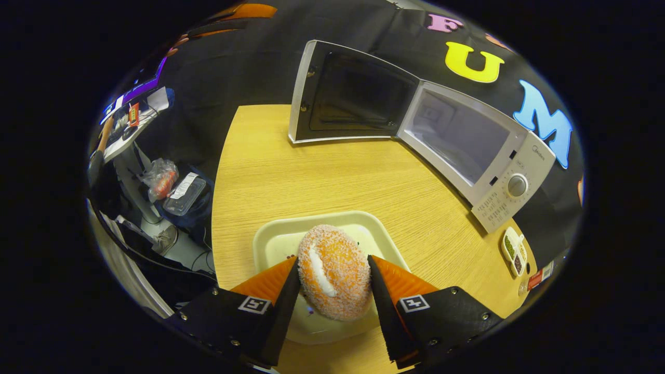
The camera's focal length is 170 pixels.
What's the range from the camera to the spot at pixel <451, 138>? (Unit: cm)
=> 37.6
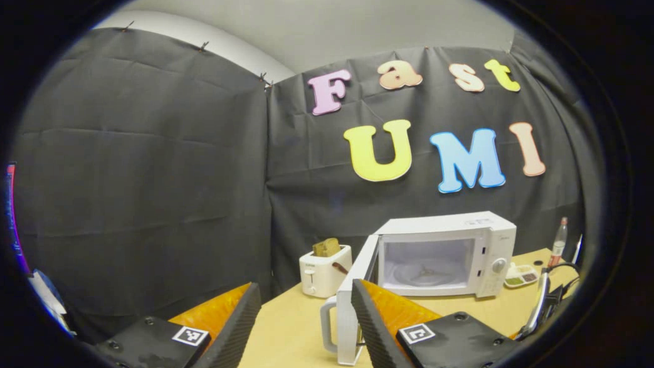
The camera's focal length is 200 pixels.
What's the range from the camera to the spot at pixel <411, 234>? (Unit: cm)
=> 49.5
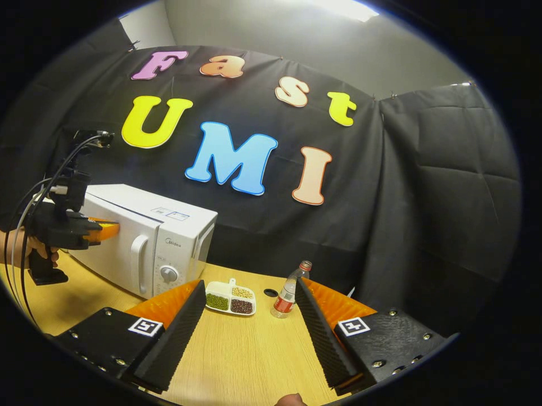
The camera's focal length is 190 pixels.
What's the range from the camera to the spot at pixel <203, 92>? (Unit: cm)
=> 67.0
